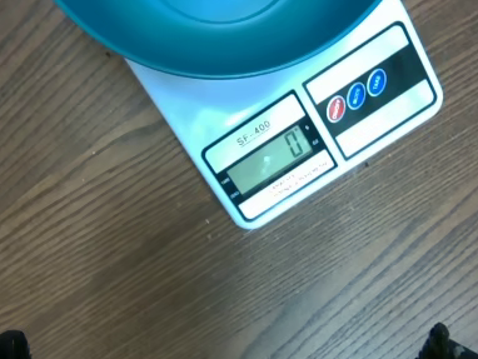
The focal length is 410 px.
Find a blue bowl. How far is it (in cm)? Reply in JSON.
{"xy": [198, 30], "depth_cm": 23.1}
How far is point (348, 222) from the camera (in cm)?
28.0
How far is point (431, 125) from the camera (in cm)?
26.9
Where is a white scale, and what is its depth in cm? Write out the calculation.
Pixel: (278, 129)
Edges: (186, 149), (405, 10)
Apparent span = sqrt((405 - 186)**2 + (149 - 10)**2) = 259 px
Actual span ~ 15.2 cm
Depth = focal length * actual span / apparent span = 410 * 15.2 / 259 = 24.1 cm
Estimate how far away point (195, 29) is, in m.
0.23
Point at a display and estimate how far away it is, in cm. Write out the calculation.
Pixel: (282, 153)
Edges: (234, 182), (305, 137)
Apparent span = sqrt((305 - 234)**2 + (182 - 137)**2) = 84 px
Actual span ~ 5.2 cm
Depth = focal length * actual span / apparent span = 410 * 5.2 / 84 = 25.4 cm
